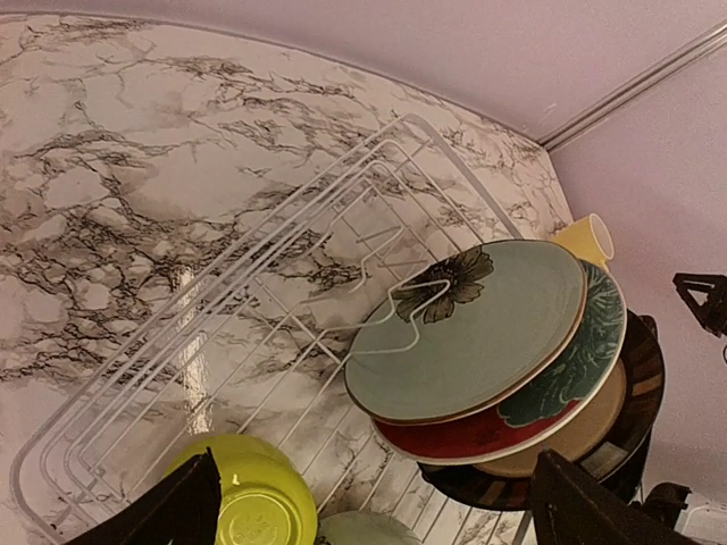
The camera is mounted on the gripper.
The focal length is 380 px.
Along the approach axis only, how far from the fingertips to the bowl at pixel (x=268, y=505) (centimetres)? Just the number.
5.9
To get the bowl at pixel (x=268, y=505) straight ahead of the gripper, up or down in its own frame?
down
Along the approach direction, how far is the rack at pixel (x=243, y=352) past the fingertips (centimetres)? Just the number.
18.0
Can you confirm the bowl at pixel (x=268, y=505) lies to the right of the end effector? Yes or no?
no
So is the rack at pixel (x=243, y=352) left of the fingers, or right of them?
left
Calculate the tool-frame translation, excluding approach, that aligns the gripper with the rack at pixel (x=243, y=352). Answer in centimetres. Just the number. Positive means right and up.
-10.3, -8.8
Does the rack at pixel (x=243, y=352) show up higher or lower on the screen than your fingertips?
higher
